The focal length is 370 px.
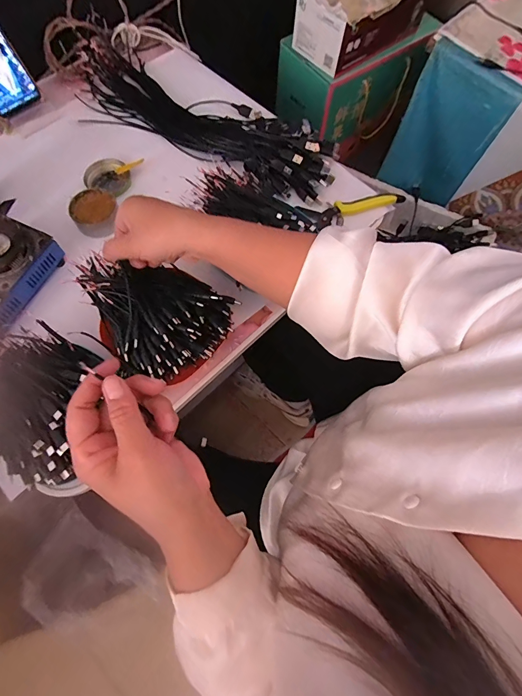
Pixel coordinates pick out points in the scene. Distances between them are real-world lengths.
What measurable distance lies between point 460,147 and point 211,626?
0.881 metres

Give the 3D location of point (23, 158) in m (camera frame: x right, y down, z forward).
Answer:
(-0.364, -0.291, 0.566)

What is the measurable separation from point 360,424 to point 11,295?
424mm

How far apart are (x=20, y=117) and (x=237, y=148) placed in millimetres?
349

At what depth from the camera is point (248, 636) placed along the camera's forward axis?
274mm

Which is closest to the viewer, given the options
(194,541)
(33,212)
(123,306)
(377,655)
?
(377,655)

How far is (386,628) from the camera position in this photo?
199mm

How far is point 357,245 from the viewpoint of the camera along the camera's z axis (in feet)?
1.103

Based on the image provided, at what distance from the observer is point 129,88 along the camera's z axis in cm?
60.7

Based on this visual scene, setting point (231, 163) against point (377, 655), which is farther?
point (231, 163)

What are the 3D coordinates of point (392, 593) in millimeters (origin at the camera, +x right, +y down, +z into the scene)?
(74, 138, 207)

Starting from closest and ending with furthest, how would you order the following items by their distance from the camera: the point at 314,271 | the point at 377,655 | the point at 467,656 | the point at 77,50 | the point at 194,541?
the point at 467,656 → the point at 377,655 → the point at 194,541 → the point at 314,271 → the point at 77,50

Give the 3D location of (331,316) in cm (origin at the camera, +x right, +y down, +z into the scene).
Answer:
(6.8, -3.1, 35.7)

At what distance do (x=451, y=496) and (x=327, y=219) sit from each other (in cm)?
41.3

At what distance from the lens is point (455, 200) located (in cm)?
79.7

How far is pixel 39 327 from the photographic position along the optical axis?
0.425 meters

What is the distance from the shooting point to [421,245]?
339 mm

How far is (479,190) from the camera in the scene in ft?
2.490

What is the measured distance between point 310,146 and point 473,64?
368 mm

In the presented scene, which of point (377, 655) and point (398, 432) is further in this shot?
point (398, 432)

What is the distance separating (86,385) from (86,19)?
656mm

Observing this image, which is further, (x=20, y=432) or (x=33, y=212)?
(x=33, y=212)

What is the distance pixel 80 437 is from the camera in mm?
260
